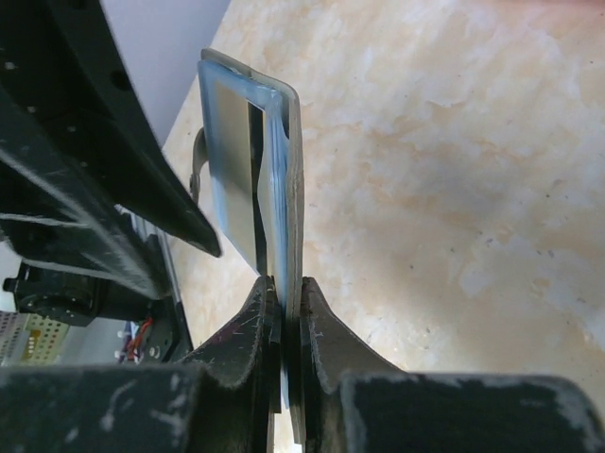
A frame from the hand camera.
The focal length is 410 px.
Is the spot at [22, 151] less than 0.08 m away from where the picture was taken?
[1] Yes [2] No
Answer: 2
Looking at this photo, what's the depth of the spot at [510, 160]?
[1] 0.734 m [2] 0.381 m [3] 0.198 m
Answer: 3
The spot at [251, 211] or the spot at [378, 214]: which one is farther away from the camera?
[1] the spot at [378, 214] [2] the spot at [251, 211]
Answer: 1
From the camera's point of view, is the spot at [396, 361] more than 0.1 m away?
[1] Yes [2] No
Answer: 1
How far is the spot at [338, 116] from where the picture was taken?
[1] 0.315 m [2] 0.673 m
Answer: 1
